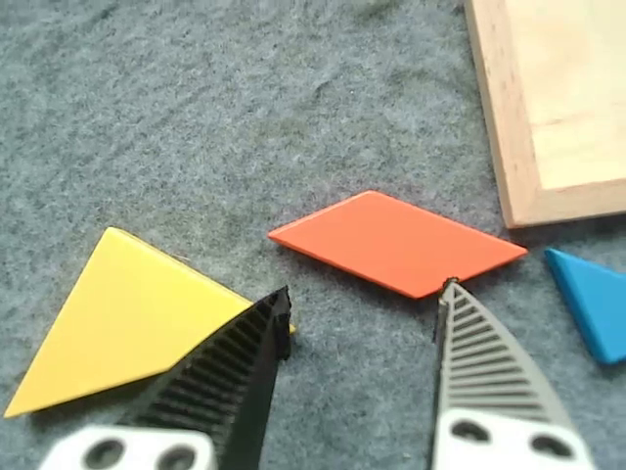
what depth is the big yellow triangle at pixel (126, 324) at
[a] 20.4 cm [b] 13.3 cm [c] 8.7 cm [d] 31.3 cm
b

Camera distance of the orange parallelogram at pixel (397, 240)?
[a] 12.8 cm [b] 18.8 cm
a

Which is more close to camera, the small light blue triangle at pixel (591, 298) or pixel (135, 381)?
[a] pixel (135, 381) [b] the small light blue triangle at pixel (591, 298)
b

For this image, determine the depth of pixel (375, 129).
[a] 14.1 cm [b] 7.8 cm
a

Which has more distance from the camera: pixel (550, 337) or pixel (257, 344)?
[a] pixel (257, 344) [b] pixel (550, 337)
b

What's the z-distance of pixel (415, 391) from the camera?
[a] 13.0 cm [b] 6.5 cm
a

